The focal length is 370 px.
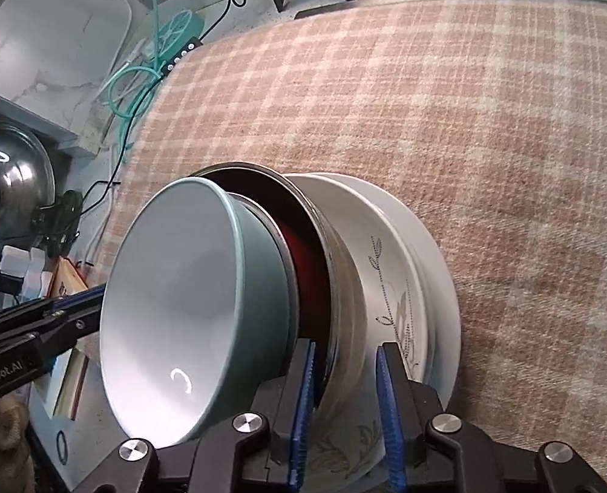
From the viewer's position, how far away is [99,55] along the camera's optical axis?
1.790 feet

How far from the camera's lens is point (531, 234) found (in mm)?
179

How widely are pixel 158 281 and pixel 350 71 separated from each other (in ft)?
0.724

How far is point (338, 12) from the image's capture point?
1.040 feet

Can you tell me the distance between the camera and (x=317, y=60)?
11.88 inches

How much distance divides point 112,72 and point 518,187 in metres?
0.683

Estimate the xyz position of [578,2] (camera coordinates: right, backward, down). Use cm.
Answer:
(21.0, -18.6, -19.9)

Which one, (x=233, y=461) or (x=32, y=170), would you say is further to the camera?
(x=32, y=170)

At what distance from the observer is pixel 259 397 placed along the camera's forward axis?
9.0cm

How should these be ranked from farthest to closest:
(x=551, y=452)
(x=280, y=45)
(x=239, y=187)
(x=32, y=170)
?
(x=32, y=170) → (x=280, y=45) → (x=239, y=187) → (x=551, y=452)

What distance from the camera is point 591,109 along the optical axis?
0.171 metres

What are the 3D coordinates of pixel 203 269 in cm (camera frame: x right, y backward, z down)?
(-4.3, -15.7, 1.0)

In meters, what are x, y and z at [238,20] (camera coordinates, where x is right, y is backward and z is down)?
(-0.102, -0.463, -0.324)

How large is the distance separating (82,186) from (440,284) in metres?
0.639

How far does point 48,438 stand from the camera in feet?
1.597

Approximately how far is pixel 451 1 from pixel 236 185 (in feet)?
0.836

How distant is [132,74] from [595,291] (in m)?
0.748

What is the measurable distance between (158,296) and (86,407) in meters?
0.402

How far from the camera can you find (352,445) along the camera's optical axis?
0.166 metres

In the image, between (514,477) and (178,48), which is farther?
(178,48)

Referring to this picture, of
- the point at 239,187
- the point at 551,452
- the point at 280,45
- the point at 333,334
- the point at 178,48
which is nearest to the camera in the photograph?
the point at 551,452

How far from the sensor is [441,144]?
221 mm
